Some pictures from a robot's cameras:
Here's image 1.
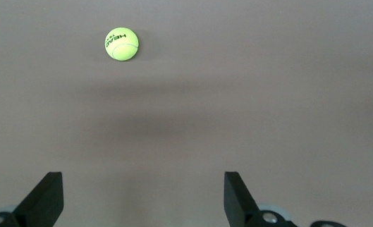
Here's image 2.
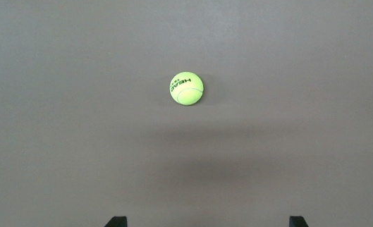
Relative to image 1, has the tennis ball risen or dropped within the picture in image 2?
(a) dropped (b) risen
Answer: a
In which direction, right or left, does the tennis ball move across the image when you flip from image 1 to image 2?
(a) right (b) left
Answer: a
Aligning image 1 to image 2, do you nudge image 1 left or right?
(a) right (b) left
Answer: a
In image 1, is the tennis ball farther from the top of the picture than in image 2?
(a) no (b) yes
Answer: a
